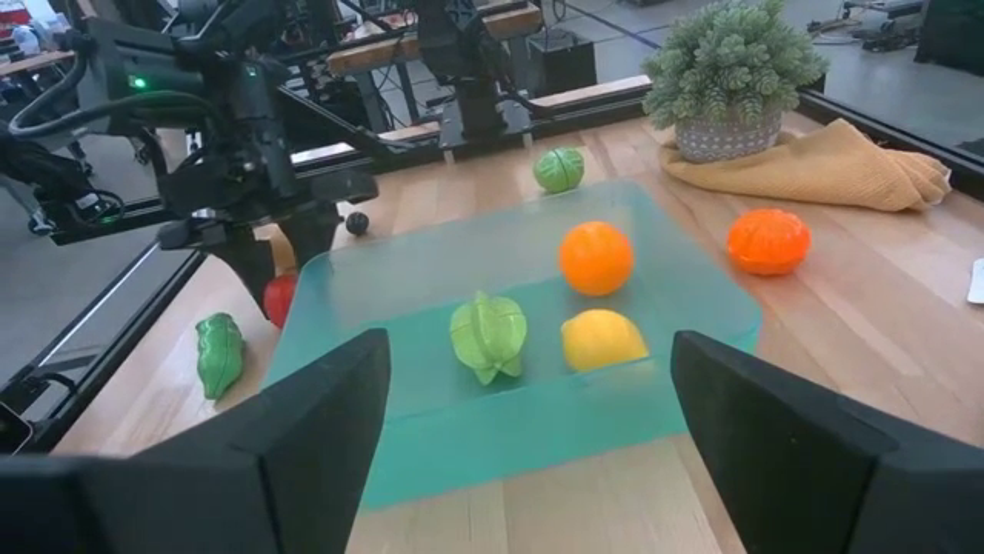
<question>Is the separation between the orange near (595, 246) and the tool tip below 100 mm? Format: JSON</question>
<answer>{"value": false}</answer>
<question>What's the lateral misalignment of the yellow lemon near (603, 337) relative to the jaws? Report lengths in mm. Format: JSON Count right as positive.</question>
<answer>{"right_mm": 55}</answer>
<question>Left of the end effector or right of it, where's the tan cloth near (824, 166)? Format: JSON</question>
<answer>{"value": "right"}</answer>
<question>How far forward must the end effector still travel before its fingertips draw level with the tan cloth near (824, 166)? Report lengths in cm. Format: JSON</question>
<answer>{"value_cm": 32.2}</answer>
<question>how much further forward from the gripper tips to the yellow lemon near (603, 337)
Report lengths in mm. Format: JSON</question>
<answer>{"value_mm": 163}</answer>
